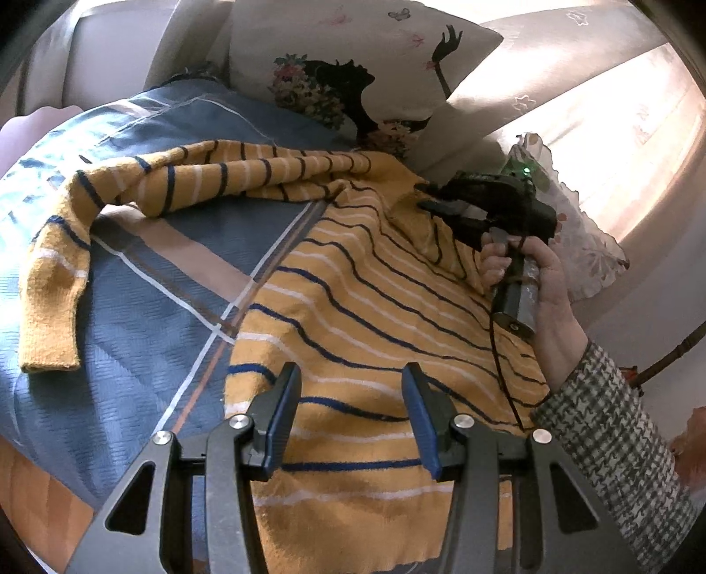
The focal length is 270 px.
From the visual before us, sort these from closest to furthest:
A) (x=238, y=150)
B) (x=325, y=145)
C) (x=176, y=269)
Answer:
(x=176, y=269) → (x=238, y=150) → (x=325, y=145)

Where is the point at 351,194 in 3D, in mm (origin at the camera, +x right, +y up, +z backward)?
(-3, 109, -279)

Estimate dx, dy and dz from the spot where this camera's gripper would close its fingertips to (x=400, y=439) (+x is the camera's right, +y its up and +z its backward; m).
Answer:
(0.030, -0.055, -0.021)

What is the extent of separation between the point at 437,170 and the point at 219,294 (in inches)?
18.56

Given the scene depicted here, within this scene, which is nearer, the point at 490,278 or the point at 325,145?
the point at 490,278

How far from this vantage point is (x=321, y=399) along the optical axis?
0.463 ft

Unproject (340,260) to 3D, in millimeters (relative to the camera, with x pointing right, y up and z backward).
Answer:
(-10, 27, -207)

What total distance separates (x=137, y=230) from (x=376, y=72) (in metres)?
0.333

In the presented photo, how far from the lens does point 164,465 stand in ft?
0.163

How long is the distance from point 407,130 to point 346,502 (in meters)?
0.460

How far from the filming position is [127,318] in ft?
0.362

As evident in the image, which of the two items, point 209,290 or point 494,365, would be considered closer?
point 209,290

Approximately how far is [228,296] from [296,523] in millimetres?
134

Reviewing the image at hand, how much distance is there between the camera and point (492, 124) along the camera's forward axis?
0.363m

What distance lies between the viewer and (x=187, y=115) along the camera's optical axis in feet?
0.722

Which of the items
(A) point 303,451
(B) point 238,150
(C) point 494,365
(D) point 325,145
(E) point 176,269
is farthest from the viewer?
(D) point 325,145

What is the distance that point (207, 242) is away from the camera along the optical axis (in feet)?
0.545

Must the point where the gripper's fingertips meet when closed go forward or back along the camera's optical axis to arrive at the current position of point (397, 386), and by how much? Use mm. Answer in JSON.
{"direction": "forward", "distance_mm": 50}

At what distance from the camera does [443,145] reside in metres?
0.424

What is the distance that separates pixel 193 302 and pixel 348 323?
0.352 ft

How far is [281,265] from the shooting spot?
7.41 inches

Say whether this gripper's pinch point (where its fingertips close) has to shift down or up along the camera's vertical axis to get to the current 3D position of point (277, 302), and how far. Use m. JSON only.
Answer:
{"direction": "up", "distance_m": 0.031}

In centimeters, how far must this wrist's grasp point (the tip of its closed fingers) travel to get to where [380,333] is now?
7.8

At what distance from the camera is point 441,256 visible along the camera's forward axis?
0.315 m

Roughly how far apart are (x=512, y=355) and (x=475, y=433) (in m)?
0.287

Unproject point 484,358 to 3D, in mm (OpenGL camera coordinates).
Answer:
(140, -67, -261)

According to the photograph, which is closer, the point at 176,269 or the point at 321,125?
the point at 176,269
